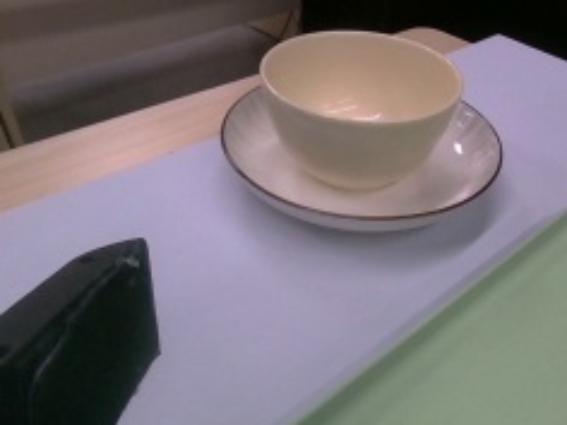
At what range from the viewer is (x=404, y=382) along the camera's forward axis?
0.735 ft

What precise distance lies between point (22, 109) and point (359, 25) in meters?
1.06

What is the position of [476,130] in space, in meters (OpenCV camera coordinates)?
(0.133, -0.056, 0.347)

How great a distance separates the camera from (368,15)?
49.69 inches

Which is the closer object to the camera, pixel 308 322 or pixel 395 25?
pixel 308 322

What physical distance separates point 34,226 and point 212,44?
1.85 metres

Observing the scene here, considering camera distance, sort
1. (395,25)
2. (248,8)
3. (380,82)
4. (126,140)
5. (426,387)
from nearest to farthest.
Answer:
(426,387), (380,82), (126,140), (395,25), (248,8)

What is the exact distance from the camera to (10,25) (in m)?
1.31

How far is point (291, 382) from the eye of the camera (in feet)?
0.76

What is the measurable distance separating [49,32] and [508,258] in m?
1.38

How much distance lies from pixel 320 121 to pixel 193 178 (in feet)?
0.37

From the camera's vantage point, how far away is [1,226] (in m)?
0.31

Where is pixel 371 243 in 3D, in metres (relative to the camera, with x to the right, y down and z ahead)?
(0.052, 0.018, 0.300)

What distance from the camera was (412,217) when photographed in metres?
0.27

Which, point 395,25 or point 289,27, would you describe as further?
point 289,27

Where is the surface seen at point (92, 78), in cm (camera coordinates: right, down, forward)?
(-63.1, -44.9, 182.6)

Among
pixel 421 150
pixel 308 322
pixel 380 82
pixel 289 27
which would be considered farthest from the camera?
pixel 289 27

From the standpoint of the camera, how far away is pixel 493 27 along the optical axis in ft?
3.24

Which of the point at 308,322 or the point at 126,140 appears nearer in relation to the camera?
the point at 308,322

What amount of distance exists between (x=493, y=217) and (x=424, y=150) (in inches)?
2.70

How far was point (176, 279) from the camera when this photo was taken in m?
0.28

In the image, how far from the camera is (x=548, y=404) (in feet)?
0.70

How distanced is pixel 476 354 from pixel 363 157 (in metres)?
0.12
